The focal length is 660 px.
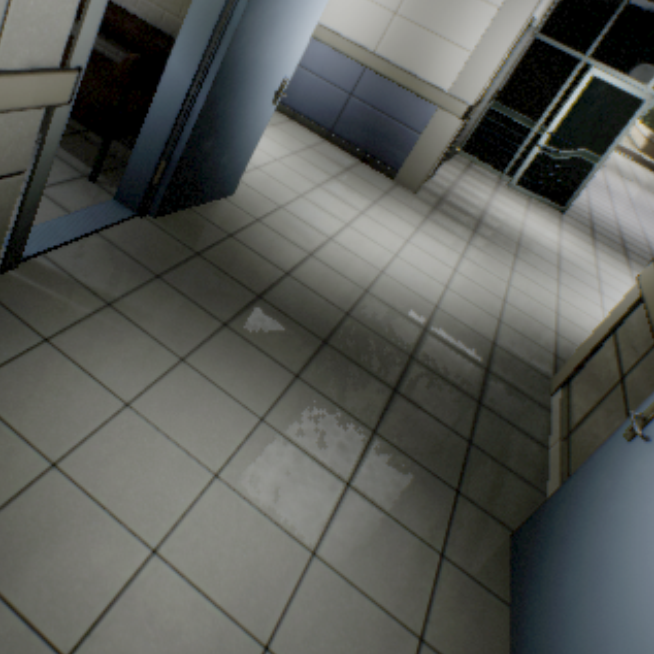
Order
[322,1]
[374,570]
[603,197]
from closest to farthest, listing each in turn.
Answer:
[374,570] < [322,1] < [603,197]

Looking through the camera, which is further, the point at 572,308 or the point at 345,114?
the point at 345,114

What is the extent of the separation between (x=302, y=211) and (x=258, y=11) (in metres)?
2.20

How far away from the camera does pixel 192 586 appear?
2454 millimetres

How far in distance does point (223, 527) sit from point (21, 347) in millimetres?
1183

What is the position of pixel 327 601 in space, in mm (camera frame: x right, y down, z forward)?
(-32, 1033, 2741)

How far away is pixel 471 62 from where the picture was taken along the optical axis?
23.3ft

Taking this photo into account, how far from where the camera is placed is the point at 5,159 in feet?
8.62

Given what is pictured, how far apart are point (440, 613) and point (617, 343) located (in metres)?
2.46

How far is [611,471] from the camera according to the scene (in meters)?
3.08

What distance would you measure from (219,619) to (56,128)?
2119mm

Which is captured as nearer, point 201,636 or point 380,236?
point 201,636

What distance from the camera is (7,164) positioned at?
2659 mm

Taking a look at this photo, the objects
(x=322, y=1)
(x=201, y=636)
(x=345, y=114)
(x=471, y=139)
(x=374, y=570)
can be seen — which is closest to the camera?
(x=201, y=636)

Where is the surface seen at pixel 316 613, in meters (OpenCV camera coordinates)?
(-0.07, 1.05, 2.67)

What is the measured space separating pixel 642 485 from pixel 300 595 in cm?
135

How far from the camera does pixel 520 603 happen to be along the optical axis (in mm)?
3157

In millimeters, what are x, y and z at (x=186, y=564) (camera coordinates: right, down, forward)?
(-536, 857, 2506)

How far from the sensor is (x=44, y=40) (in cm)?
238

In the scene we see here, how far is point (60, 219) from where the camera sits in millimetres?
3708

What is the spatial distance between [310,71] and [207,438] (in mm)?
5820

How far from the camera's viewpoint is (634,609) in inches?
97.8

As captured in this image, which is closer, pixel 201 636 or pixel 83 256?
pixel 201 636
